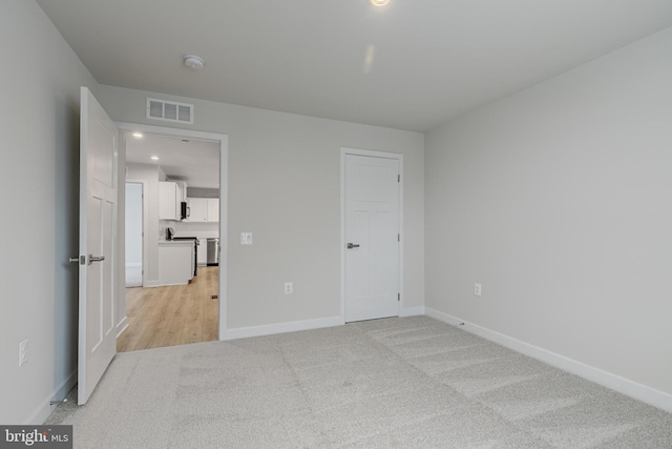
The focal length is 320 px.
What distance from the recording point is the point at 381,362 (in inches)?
107

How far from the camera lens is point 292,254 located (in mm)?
3576

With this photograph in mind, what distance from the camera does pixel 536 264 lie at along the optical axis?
9.31 ft

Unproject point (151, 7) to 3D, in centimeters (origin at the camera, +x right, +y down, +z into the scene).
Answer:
(-109, -128, 188)

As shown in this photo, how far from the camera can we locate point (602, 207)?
93.0 inches

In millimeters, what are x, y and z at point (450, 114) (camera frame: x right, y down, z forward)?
(1296, -1243, 3574)

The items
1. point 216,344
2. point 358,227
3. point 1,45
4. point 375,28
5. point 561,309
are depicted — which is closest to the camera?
point 1,45

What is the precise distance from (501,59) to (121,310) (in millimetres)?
4397

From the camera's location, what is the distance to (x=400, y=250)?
415cm

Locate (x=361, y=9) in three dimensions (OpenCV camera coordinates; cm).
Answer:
(15, -127, 187)

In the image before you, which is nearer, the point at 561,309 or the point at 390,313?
the point at 561,309

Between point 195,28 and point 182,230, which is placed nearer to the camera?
point 195,28

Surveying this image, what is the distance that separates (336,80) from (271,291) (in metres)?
2.22

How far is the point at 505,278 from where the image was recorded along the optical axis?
312 cm

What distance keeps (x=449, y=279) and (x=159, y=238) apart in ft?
18.4

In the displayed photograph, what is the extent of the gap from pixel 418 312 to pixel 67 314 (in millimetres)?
3621

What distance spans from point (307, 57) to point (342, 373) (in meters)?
2.46

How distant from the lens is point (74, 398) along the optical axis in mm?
2135

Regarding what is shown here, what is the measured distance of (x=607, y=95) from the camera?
2338 mm

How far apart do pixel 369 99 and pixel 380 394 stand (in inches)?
103

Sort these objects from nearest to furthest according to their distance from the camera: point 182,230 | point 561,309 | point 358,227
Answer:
point 561,309, point 358,227, point 182,230

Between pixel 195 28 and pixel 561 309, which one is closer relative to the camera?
pixel 195 28

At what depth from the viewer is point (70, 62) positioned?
90.3 inches
